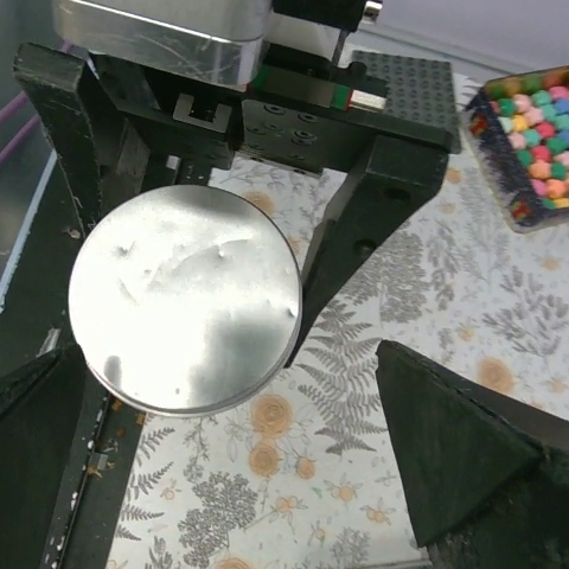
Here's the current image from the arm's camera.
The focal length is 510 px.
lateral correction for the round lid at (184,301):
left
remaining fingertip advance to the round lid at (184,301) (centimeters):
3
